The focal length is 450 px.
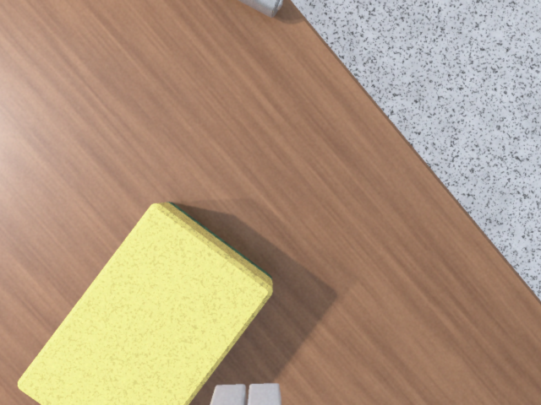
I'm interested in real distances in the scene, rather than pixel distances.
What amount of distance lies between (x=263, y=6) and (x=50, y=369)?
0.184 m

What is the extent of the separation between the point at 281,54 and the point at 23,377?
0.604 ft

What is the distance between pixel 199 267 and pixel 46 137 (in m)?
0.100

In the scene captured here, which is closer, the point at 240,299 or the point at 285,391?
the point at 240,299

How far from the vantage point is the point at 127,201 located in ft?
0.715

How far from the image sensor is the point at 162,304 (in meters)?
0.192

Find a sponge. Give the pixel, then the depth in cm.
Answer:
(151,318), 19.2 cm

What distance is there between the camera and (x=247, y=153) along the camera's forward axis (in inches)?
8.56

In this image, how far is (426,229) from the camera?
0.716ft

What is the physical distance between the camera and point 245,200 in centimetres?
21.8

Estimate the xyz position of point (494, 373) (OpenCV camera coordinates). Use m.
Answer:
(0.113, 0.086, 0.221)

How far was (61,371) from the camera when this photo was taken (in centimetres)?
19.3

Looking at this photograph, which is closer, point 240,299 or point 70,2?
point 240,299

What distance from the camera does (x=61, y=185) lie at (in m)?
0.218

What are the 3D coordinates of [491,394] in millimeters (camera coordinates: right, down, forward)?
(111, 97, 221)

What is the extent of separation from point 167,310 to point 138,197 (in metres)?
0.058

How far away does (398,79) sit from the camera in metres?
0.972
